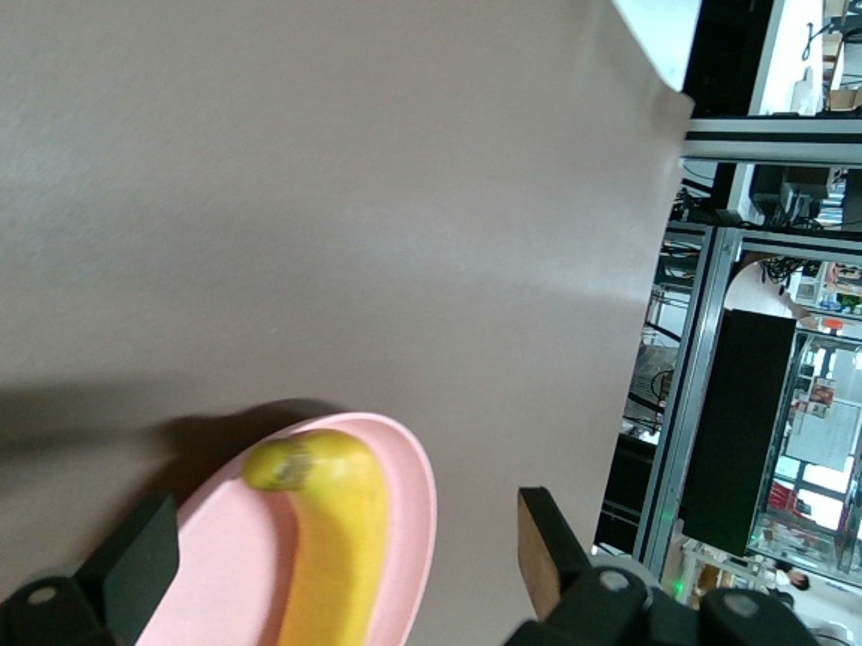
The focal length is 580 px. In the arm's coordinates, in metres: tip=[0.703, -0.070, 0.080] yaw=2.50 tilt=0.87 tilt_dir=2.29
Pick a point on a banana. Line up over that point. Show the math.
Banana: at (340, 542)
Going straight down, the gripper lands at: (185, 410)
Offset right in the image ~ 0.037 m
Offset up in the image ~ -0.060 m
Image right, in the arm's axes = (cos(yaw), sin(yaw)) = (cos(2.50), sin(2.50)) = (-0.801, 0.598)
Image up, in the arm's axes = (-sin(yaw), cos(yaw)) = (-0.598, -0.801)
Move = offset right * image right + offset up * image up = 0.037 * (-0.801, 0.598) + (-0.060) * (-0.598, -0.801) = (0.006, 0.070) m
Goal = tip + move = (0.703, -0.070) + (0.006, 0.070) = (0.709, 0.000) m
Length of the move = sqrt(0.006**2 + 0.070**2) = 0.070 m
Lined up before the move (within 0.02 m)? 0.070 >= 0.02, so no
